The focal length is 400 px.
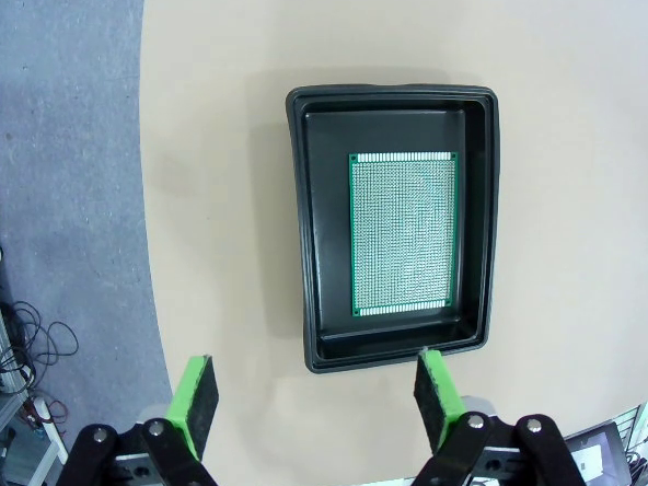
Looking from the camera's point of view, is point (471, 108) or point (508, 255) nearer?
point (471, 108)

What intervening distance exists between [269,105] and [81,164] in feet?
3.463

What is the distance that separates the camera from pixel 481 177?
25.7 centimetres

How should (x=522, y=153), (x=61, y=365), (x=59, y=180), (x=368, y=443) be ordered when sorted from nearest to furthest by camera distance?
(x=522, y=153) < (x=368, y=443) < (x=59, y=180) < (x=61, y=365)

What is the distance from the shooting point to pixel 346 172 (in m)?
0.265

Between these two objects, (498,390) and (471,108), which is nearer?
(471,108)

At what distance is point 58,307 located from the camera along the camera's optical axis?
1.134 metres

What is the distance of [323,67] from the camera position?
9.66 inches

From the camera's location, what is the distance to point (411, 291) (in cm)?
29.7

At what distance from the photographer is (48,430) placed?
1230mm

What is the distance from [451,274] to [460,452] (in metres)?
0.216

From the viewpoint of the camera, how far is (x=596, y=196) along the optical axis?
29.8cm

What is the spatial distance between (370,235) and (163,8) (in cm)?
21.7

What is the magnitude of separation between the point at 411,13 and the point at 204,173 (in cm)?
18.2

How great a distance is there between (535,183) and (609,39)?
167 millimetres

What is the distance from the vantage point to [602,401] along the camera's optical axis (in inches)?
14.86

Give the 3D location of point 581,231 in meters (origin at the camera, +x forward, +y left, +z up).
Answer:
(0.305, -0.232, 0.010)

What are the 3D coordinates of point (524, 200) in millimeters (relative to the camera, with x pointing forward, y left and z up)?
(289, -161, 34)

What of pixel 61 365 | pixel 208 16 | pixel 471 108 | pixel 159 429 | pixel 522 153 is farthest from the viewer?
pixel 61 365

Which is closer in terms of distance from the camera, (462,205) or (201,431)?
(201,431)

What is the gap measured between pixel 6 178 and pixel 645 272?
157.0cm

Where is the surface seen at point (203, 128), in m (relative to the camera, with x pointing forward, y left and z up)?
(0.247, 0.080, 0.076)

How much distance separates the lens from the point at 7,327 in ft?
3.549
